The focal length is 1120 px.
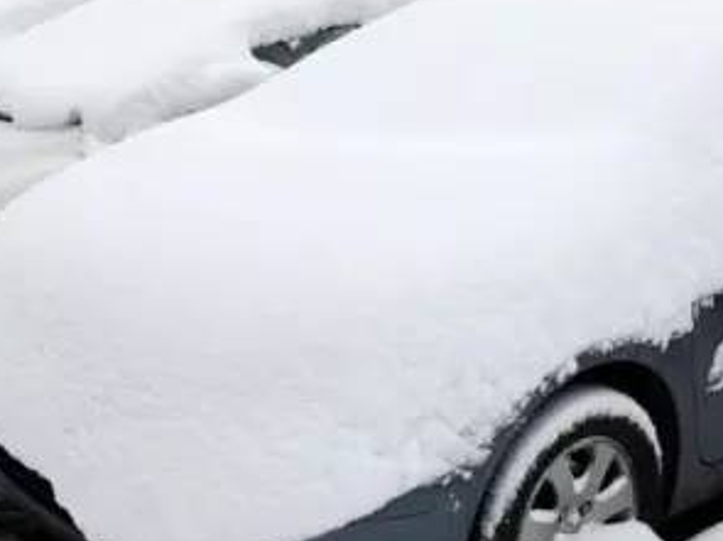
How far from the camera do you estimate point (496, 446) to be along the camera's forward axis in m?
2.30

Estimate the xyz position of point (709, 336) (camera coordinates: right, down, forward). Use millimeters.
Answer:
(835, 156, 2723)

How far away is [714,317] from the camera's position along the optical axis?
2.73 m

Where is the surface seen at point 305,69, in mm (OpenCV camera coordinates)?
(-193, -687, 3770)

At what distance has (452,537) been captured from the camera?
7.51 feet

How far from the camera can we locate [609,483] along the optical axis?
8.70ft

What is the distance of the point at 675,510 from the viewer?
2796mm

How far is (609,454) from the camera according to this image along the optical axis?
8.48 feet

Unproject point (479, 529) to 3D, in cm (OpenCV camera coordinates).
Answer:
(24, 53, 234)

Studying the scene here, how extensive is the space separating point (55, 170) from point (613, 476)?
257cm

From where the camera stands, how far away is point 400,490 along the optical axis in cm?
220

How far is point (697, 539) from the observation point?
9.45 feet

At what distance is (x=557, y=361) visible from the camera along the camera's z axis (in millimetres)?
2362

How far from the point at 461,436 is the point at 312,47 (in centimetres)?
327
